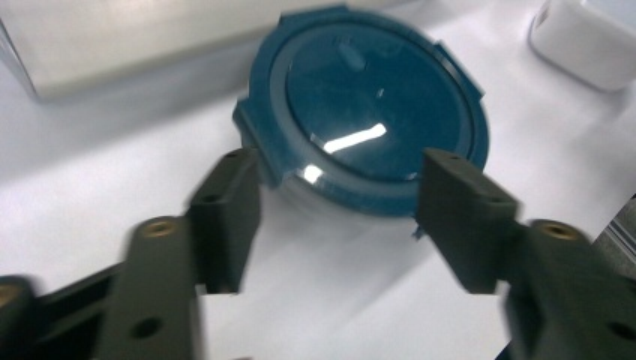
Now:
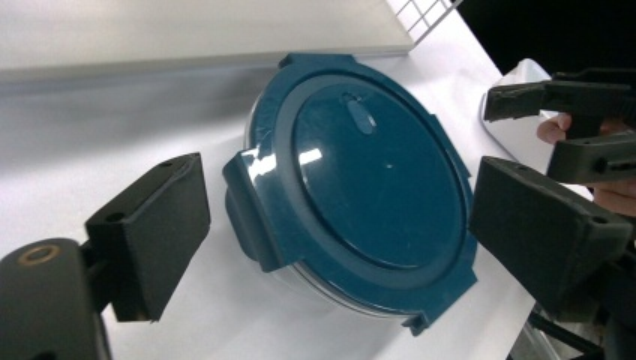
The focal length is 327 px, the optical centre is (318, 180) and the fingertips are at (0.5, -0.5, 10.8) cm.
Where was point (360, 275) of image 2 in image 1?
[350, 185]
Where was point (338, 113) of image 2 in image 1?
[328, 56]
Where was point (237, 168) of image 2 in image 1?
[240, 112]
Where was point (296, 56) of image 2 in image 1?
[289, 17]
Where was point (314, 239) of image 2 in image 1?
[303, 158]
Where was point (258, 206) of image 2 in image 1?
[257, 137]
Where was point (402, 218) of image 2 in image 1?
[395, 136]
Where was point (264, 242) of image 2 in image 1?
[265, 165]
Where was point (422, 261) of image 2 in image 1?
[417, 172]
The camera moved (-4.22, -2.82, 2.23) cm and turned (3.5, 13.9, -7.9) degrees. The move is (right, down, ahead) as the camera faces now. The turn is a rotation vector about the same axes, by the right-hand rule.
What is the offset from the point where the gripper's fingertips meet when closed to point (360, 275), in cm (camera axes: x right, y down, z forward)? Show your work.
In image 1: (350, 185)
Lens distortion: small
With the camera's turn undone = (350, 185) rotated by (-3.5, -13.9, 7.9) degrees = (268, 204)
Parallax in x = 268 - 360 = -92 px
Pixels from centre = 268 - 318 = -50 px
Depth = (focal length * move right - pixels from centre * move ahead) / parallax = (327 * (-4.22) - (-50) * 2.23) / (-92) = (-1379.94 - (-111.5)) / (-92) = -1268.44 / (-92) = 13.8 cm
Right of the camera = (x - centre x) * depth / focal length = (360 - 318) * 13.8 / 327 = 1.8 cm
Down from the camera = (y - centre y) * depth / focal length = (275 - 180) * 13.8 / 327 = 4.0 cm
From the fingertips = (right, down, depth) - fingertips = (1.8, 4.0, 13.8) - (0.5, -0.5, 10.8) = (1.3, 4.5, 3.0) cm
Would the fingertips close on that exact spot? no
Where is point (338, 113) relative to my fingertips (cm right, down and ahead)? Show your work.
In image 1: (328, 56)
Lens distortion: small
With the camera's turn undone = (328, 56) rotated by (-3.5, -13.9, 7.9) degrees = (264, 74)
Parallax in x = 264 - 338 = -74 px
Pixels from centre = 264 - 318 = -54 px
Depth = (focal length * move right - pixels from centre * move ahead) / parallax = (327 * (-4.22) - (-54) * 2.23) / (-74) = (-1379.94 - (-120.42)) / (-74) = -1259.52 / (-74) = 17.0 cm
Right of the camera = (x - centre x) * depth / focal length = (338 - 318) * 17.0 / 327 = 1.0 cm
Down from the camera = (y - centre y) * depth / focal length = (113 - 180) * 17.0 / 327 = -3.5 cm
From the fingertips = (right, down, depth) - fingertips = (1.0, -3.5, 17.0) - (0.5, -0.5, 10.8) = (0.5, -3.0, 6.2) cm
Would the fingertips close on that exact spot? no
